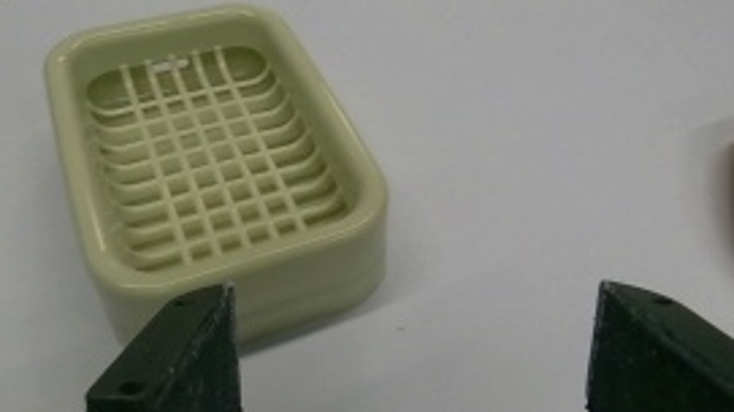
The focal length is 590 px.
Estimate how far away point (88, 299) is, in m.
0.179
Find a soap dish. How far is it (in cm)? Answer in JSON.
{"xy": [226, 177], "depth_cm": 19.3}
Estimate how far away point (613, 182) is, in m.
0.218
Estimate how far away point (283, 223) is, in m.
0.178
